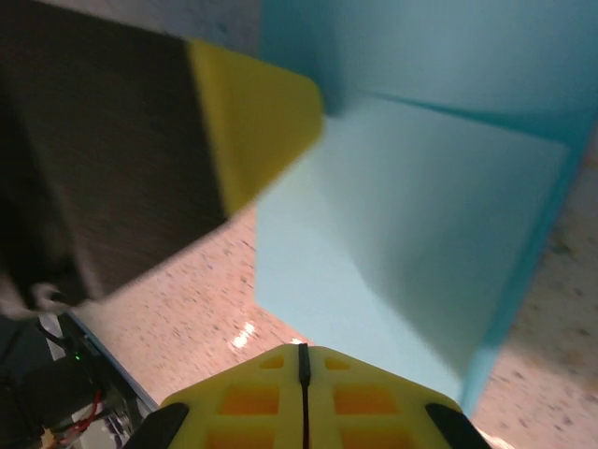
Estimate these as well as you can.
**distance the spot at 335,384 and the paper at 411,215
A rough figure will do. Say it as you would aloud.**
Fifty-one millimetres.

**How far away from the viewer does the paper at 411,215 sit? A rough figure will do. Say it as you would aloud.**
One hundred millimetres.

**The spot at 334,291 — depth? A rough figure will do. Say it as you would aloud.**
One hundred twenty-nine millimetres.

**What's the 3D distance the spot at 90,290 to the spot at 466,432? A rough figure will do. Say it as you would aloud.**
Seventy-six millimetres.

**What depth would a depth sensor at the camera report for the spot at 466,432? A rough figure will do. Say it as you would aloud.**
Fifty-four millimetres.

**How far away does the spot at 335,384 sit from the point where this was shot? A rough figure will do. Say it as you would aloud.**
Sixty-nine millimetres.

**How far away does the spot at 27,70 sit from the point where this was shot? A rough figure will do. Say it as you would aloud.**
Sixty-one millimetres.

**Give me the depth of the spot at 515,393. A rough figure will do. Say it as you would aloud.**
Ninety-five millimetres.

